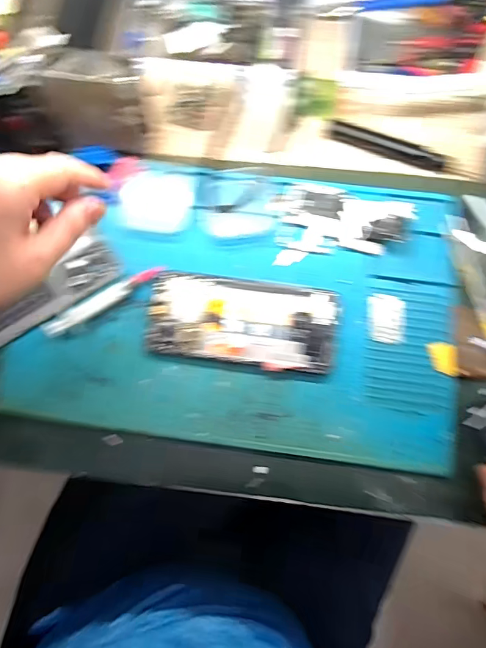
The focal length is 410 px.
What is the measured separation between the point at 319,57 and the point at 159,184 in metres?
0.220

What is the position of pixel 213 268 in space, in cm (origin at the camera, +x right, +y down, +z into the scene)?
(-2.7, -5.0, 36.3)

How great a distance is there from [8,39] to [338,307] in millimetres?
342

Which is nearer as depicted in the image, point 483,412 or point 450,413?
point 483,412

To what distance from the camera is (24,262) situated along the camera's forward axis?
0.232m

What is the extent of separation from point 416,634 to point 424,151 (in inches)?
45.36

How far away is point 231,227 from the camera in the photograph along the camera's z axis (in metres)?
0.367

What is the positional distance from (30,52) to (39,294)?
19.1 cm

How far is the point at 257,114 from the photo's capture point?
15.96 inches

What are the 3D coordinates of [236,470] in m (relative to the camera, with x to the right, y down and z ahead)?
(-0.005, 0.117, 0.322)

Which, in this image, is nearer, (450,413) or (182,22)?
(450,413)

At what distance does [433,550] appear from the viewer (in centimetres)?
105.4

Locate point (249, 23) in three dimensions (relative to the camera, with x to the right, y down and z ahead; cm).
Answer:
(0.7, -32.0, 43.1)

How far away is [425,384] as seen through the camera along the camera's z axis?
33.4cm

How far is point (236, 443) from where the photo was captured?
330 millimetres

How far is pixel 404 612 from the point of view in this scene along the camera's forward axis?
104.4 cm

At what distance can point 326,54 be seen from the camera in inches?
16.49

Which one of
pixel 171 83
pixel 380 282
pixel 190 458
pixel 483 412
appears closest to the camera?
pixel 483 412

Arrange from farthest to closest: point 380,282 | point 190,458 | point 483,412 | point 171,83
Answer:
point 171,83
point 380,282
point 190,458
point 483,412

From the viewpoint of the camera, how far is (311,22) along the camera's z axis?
0.427 metres

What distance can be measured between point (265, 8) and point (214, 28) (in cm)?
6.0

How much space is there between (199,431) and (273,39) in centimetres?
40.6

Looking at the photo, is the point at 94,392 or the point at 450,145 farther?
the point at 450,145
